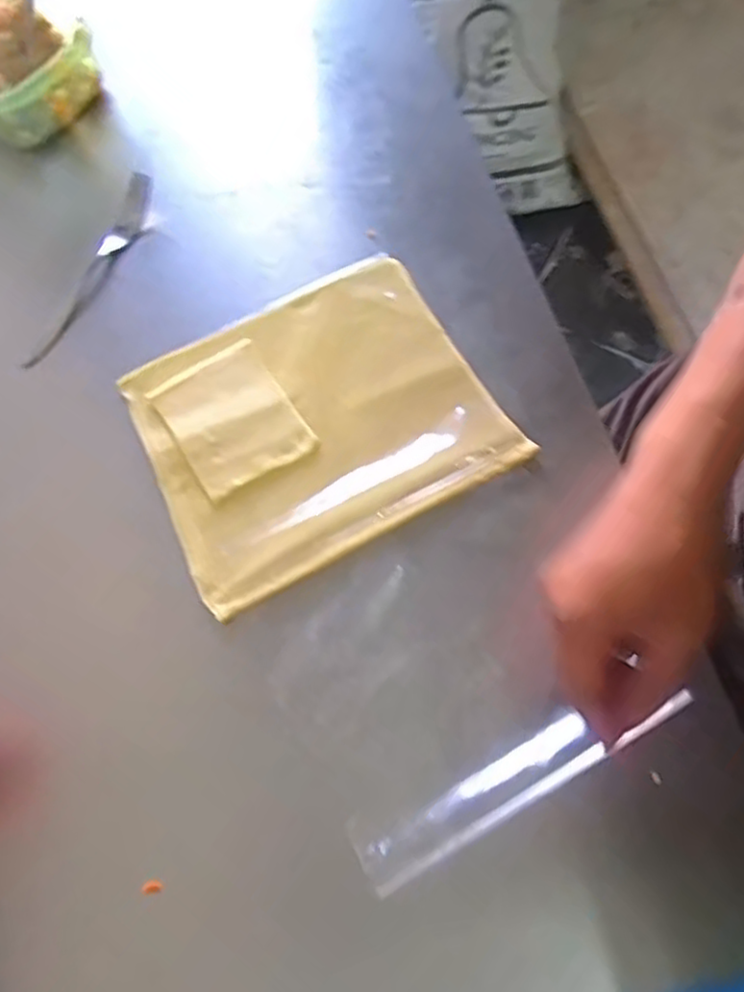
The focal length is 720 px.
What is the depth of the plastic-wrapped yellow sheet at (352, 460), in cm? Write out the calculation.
Edge pixels: (166, 508), (461, 352)
True span: about 23.5 cm
Span in the image = sqrt((461 - 166)^2 + (508 - 352)^2) = 334 px
Depth = focal length * true span / span in the image = 720 * 23.5 / 334 = 50.7 cm
